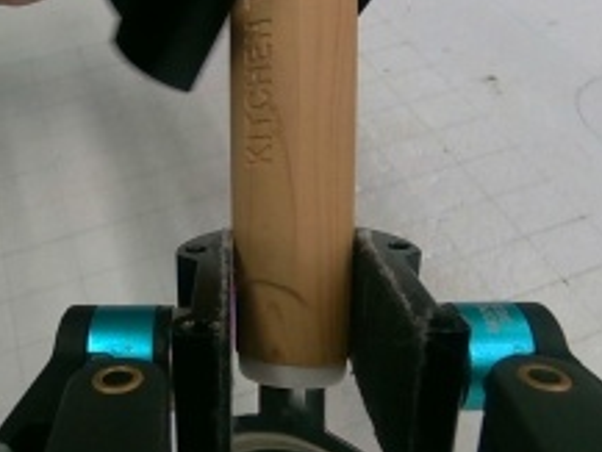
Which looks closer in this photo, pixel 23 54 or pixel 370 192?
pixel 370 192

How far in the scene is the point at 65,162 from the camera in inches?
9.07

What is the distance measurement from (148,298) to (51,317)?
0.03 metres

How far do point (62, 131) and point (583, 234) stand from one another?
199 mm

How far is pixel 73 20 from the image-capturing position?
0.30m

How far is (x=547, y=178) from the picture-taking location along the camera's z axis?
229 mm

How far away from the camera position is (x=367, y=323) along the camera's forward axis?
8.8 centimetres

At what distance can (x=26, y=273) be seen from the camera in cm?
19.4

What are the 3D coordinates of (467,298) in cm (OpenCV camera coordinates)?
(5.0, 2.3, 19.2)

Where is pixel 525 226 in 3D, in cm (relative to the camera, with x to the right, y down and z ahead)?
(7.5, 0.0, 21.3)

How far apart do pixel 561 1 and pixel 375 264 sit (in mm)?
280

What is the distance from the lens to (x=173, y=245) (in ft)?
0.67

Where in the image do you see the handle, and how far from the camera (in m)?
(292,137), 0.085 m

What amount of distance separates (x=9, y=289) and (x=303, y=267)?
143 millimetres

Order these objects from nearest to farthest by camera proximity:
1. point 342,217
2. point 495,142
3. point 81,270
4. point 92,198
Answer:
point 342,217 → point 81,270 → point 92,198 → point 495,142

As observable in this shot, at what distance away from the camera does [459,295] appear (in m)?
0.19

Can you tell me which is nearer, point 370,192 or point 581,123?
point 370,192

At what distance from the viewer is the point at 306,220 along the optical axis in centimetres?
8.5
